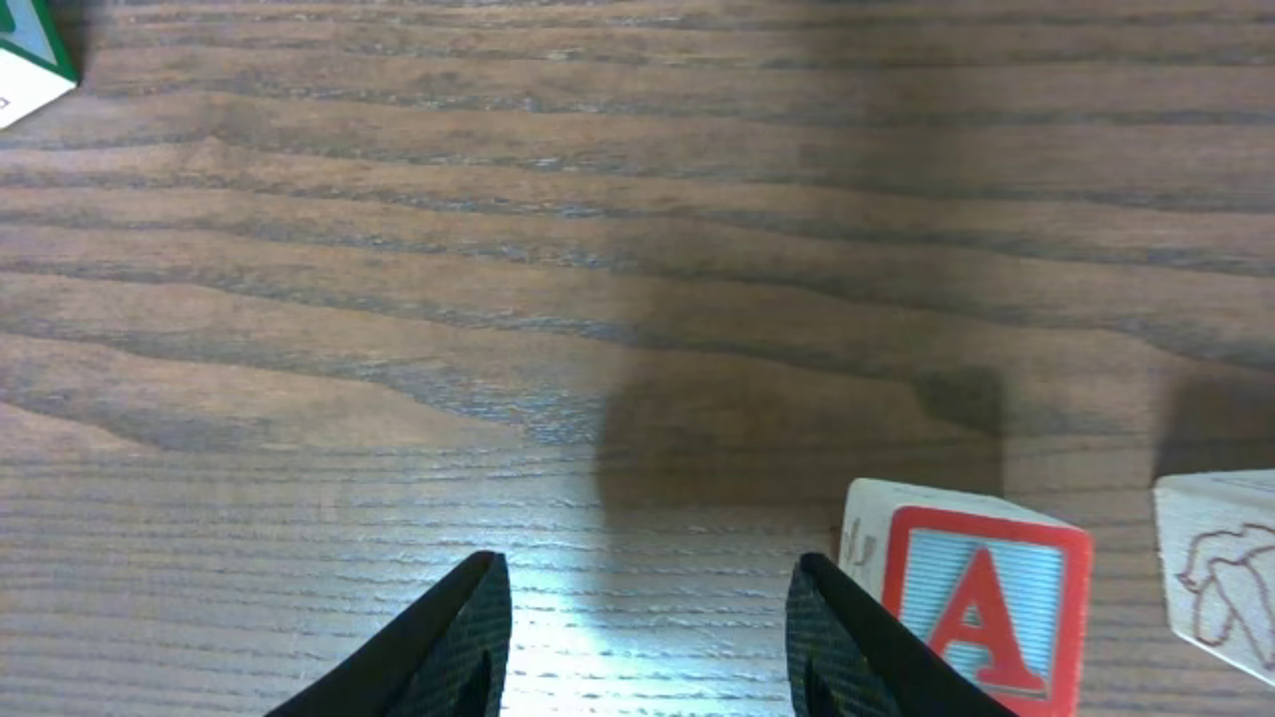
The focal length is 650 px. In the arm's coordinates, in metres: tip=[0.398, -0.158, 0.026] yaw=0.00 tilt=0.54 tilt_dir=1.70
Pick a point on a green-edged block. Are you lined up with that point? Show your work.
Green-edged block: at (36, 76)
Going straight down, the gripper lands at: (650, 539)
Error right in the picture ≈ -0.134 m
Error up in the picture ≈ 0.097 m
Picture right, in the arm's axes = (cos(yaw), sin(yaw)) = (cos(0.00), sin(0.00)) = (1.000, 0.000)
Picture up, in the arm's axes = (-sin(yaw), cos(yaw)) = (0.000, 1.000)
Move = error right × picture right + error up × picture up = -0.134 × (1.000, 0.000) + 0.097 × (0.000, 1.000) = (-0.134, 0.097) m
Goal = tip + move = (0.398, -0.158) + (-0.134, 0.097) = (0.264, -0.061) m
Length of the move = √((-0.134)² + 0.097²) = 0.165 m
Lined up (within 0.02 m)? 0.165 ≥ 0.02, so no
